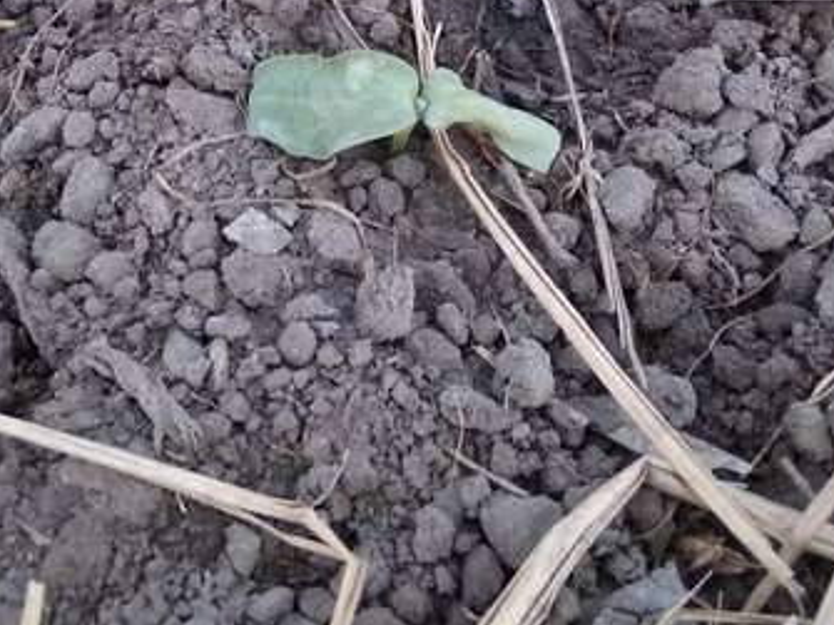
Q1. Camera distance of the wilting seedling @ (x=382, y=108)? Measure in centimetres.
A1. That's 44.6 cm.

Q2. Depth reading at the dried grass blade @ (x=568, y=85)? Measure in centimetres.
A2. It's 48.2 cm away.

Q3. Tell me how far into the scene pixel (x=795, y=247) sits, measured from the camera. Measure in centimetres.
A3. Estimated at 45.8 cm.

